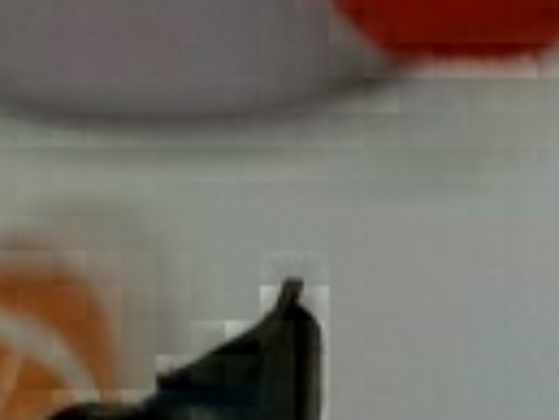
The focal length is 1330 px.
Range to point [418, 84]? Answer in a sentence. The camera is 28.3 centimeters from point [418, 84].
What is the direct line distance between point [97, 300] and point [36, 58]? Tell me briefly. Straight line: 5.3 centimeters.
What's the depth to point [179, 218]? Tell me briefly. About 28.4 centimeters from the camera.
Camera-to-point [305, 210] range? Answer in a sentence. It's 28.1 centimeters away.
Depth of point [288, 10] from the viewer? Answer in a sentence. It's 28.6 centimeters away.
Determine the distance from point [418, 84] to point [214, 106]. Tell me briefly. Roughly 4.4 centimeters.
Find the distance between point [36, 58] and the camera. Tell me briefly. Looks like 28.9 centimeters.
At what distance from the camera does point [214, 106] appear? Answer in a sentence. The camera is 28.6 centimeters from point [214, 106].
